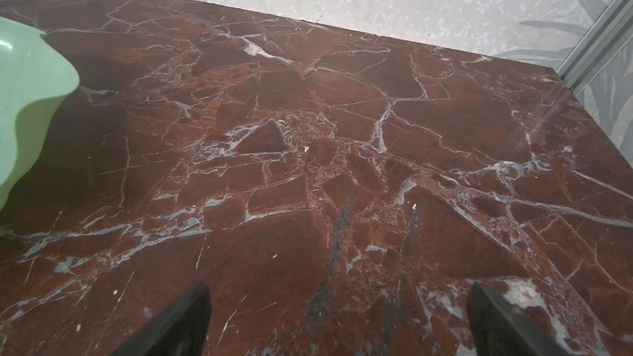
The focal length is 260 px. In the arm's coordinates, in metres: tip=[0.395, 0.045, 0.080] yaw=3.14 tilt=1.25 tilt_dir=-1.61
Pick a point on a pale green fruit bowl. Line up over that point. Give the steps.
Pale green fruit bowl: pixel (26, 77)
Going straight down, the gripper lands at: (317, 339)
Error right in the picture ≈ -0.208 m
Error up in the picture ≈ 0.127 m
Picture right, in the arm's axes = (cos(yaw), sin(yaw)) = (cos(3.14), sin(3.14)) = (-1.000, 0.002)
Picture up, in the arm's axes = (-sin(yaw), cos(yaw)) = (-0.002, -1.000)
Move = error right × picture right + error up × picture up = -0.208 × (-1.000, 0.002) + 0.127 × (-0.002, -1.000) = (0.208, -0.127) m
Target = tip + move = (0.395, 0.045) + (0.208, -0.127) = (0.603, -0.082) m
Length of the move = √(0.208² + (-0.127)²) = 0.244 m
Lined up before the move (within 0.02 m)? 0.244 ≥ 0.02, so no
